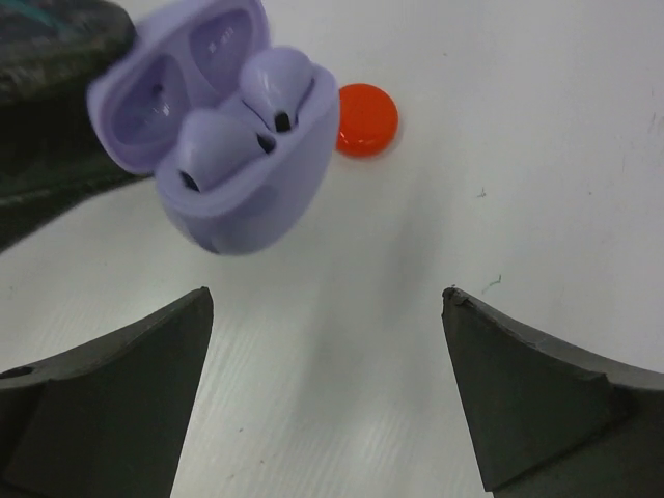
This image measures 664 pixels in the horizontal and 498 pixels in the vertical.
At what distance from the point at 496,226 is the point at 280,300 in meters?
0.143

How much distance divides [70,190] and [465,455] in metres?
0.229

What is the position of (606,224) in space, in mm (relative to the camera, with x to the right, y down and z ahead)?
(176, -16, 257)

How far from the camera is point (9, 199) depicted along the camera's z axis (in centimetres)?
8.4

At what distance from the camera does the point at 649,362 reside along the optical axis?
237mm

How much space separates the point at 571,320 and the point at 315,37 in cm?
25.3

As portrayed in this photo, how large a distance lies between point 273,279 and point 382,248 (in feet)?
0.229

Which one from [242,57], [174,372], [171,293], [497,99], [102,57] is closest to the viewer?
[102,57]

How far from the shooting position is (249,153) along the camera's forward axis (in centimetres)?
7.6

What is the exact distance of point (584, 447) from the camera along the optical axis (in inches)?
2.65

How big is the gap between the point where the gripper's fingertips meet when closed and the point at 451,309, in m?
0.044

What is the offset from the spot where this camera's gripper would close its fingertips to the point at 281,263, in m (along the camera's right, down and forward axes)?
(-0.029, -0.009, 0.100)

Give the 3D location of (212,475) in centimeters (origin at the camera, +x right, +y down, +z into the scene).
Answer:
(-6.6, 12.4, 22.1)

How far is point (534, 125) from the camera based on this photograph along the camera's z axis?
273 mm

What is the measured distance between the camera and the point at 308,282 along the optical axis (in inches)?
9.72

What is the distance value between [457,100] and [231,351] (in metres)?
0.221

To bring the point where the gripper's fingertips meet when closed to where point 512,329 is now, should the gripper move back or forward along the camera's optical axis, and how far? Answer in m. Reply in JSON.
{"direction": "back", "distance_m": 0.048}

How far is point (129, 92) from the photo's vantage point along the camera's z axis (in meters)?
0.069

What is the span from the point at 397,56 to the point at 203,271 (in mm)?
199

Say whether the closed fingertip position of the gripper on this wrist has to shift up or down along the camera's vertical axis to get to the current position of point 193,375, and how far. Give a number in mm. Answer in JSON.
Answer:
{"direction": "down", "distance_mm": 23}

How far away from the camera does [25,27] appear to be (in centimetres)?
6.5

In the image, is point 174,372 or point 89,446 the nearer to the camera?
point 89,446

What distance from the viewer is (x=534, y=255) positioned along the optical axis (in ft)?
0.826

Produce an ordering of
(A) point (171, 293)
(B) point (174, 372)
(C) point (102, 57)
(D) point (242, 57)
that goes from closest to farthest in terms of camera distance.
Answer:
(C) point (102, 57)
(D) point (242, 57)
(B) point (174, 372)
(A) point (171, 293)

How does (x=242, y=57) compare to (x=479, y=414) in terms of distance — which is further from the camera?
(x=479, y=414)

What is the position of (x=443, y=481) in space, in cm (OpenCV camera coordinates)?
(6.2, 12.8, 22.1)

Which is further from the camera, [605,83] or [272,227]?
[605,83]
